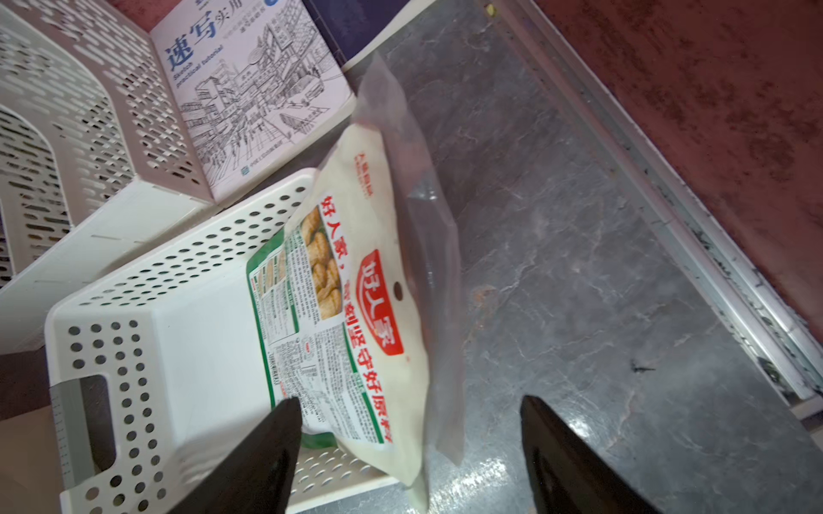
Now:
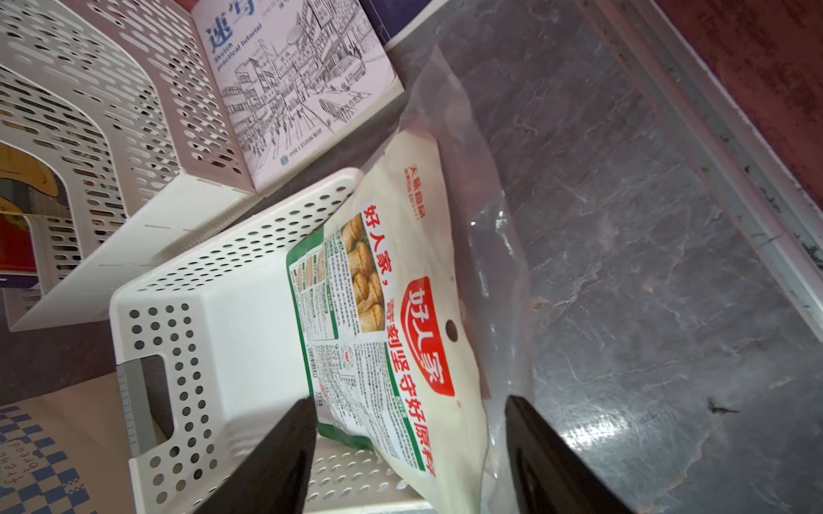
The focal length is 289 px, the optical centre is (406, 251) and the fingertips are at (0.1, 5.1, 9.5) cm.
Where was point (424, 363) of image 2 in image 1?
[377, 330]
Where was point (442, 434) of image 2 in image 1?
[397, 396]
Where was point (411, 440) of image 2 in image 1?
[370, 415]
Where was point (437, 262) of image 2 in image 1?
[384, 233]
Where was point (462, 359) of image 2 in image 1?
[407, 314]
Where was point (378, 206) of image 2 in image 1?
[334, 196]
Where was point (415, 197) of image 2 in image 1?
[364, 179]
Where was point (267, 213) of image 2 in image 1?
[226, 214]
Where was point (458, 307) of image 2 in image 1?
[402, 268]
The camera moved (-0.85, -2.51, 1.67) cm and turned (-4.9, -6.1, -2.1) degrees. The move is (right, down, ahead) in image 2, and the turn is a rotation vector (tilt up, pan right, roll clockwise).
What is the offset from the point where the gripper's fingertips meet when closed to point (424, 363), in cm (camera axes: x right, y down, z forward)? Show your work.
Same point in image 1: (377, 330)
Lens distortion: small
Without the rotation = (377, 330) rotated by (4.9, 6.1, 2.1) degrees = (406, 303)
Parallax in y = 303 - 363 = -60 px
Pixels from centre = 303 - 251 = 52 px
Depth = (focal length * move down - pixels from centre * move ahead) / parallax = (289 * (-2.51) - 52 * 1.67) / (-60) = (-725.39 - 86.84) / (-60) = -812.23 / (-60) = 13.5 cm
Right of the camera ~ 0.8 cm
Down from the camera ~ 4.9 cm
From the fingertips = (right, down, depth) - fingertips = (0.8, 4.9, 13.5) - (0.1, 5.1, 9.5) = (0.7, -0.2, 4.0) cm
Would the fingertips close on that exact spot? no
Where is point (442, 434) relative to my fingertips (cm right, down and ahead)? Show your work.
Same point in image 1: (397, 396)
Lens distortion: small
Without the rotation = (397, 396) rotated by (4.9, 6.1, 2.1) degrees = (423, 367)
Parallax in y = 367 - 434 = -67 px
Pixels from centre = 367 - 251 = 116 px
Depth = (focal length * move down - pixels from centre * move ahead) / parallax = (289 * (-2.51) - 116 * 1.67) / (-67) = (-725.39 - 193.72) / (-67) = -919.11 / (-67) = 13.7 cm
Right of the camera ~ 1.7 cm
Down from the camera ~ 8.1 cm
From the fingertips = (right, down, depth) - fingertips = (1.7, 8.1, 13.7) - (0.1, 5.1, 9.5) = (1.6, 3.0, 4.2) cm
Would the fingertips close on that exact spot? no
